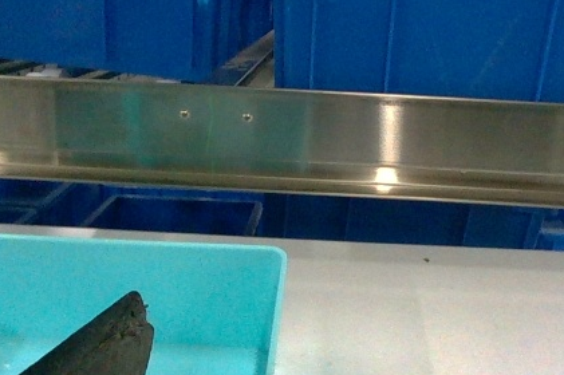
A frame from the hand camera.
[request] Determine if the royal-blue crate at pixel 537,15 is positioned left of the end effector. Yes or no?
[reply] No.
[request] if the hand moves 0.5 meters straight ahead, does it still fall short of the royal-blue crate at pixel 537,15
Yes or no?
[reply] No.
